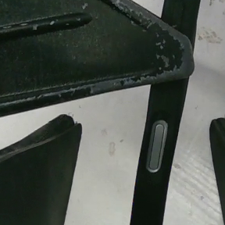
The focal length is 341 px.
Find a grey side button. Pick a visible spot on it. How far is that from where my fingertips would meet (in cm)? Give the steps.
Where the fingertips would meet: at (143, 123), depth ≈ 14.9 cm
Grey side button: at (156, 146), depth ≈ 11.6 cm
Forward = object depth − fingertip depth = 11.6 − 14.9 = -3.3 cm
Right of the fingertips ≈ 0.5 cm
Down from the fingertips ≈ 0.4 cm
Total distance = √(forward² + right² + down²) = √((-3.3)² + 0.5² + 0.4²) = 3.4 cm
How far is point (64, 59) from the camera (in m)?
0.105
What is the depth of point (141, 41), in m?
0.104
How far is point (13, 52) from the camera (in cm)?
10.4
